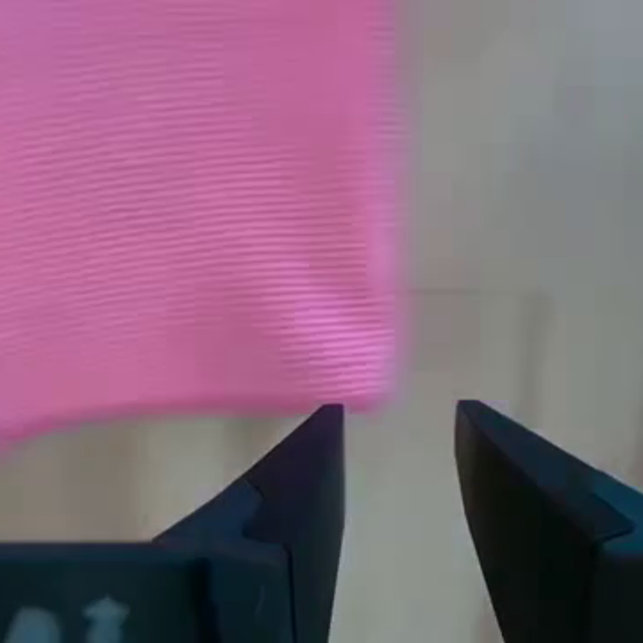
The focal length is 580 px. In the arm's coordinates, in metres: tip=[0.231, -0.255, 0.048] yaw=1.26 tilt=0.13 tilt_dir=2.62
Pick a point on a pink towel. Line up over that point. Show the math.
Pink towel: pixel (84, 172)
Spot straight below the gripper: (379, 369)
Error right in the image ~ -0.072 m
Error up in the image ~ 0.048 m
Image right, in the arm's axes = (cos(yaw), sin(yaw)) = (cos(1.26), sin(1.26)) = (0.306, 0.952)
Image up, in the arm's axes = (-sin(yaw), cos(yaw)) = (-0.952, 0.306)
Move = error right * image right + error up * image up = -0.072 * (0.306, 0.952) + 0.048 * (-0.952, 0.306) = (-0.068, -0.054) m
New position = tip + move = (0.231, -0.255) + (-0.068, -0.054) = (0.163, -0.309) m
Distance to move = sqrt((-0.068)**2 + (-0.054)**2) = 0.087 m
Lined up to begin with (within 0.02 m)? 0.087 >= 0.02, so no
